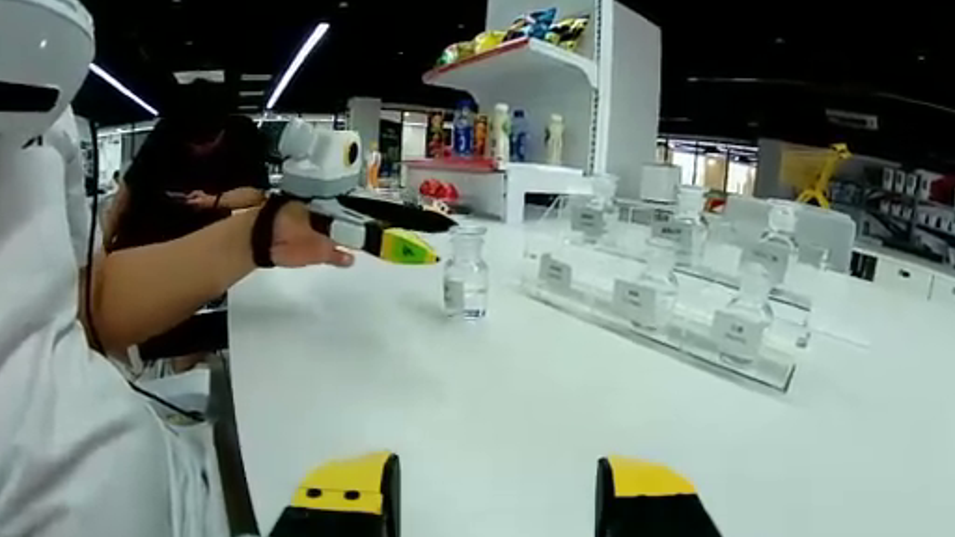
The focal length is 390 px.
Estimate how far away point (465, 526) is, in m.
0.15
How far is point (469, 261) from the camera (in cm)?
38.6
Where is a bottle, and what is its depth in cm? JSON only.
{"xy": [467, 273], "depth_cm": 38.6}
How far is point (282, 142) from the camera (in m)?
0.32
